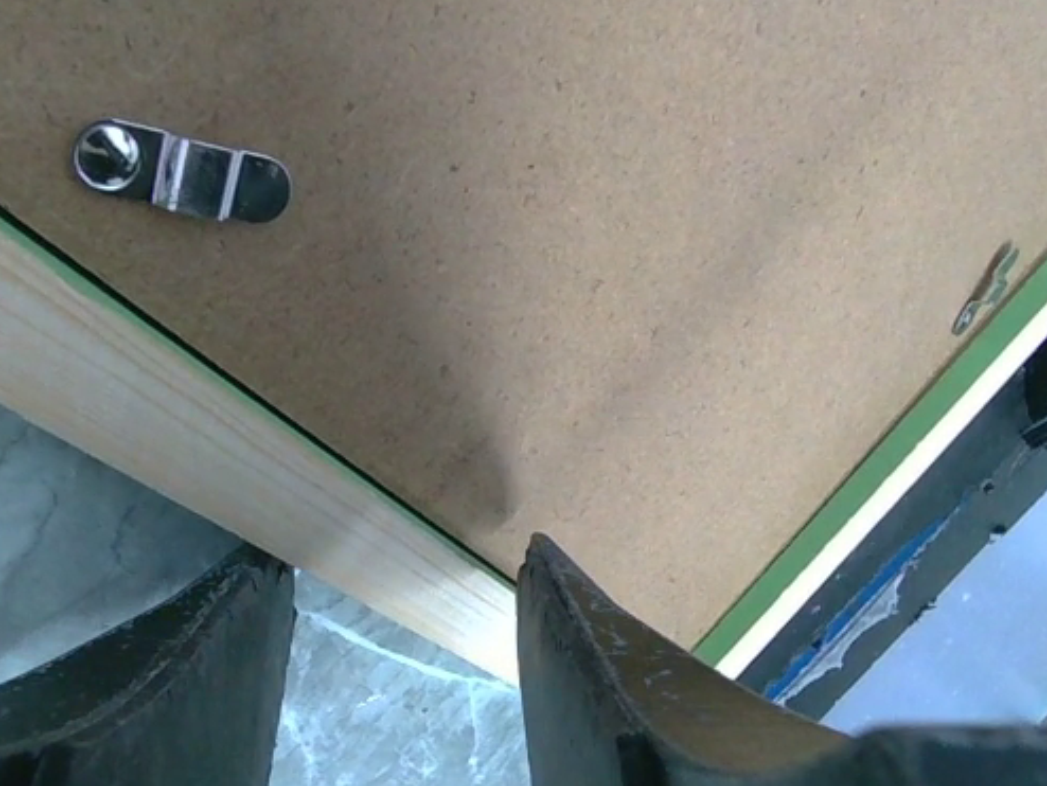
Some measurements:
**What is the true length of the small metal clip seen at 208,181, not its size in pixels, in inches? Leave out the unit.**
0.9

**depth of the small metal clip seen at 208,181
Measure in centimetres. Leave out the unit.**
9.9

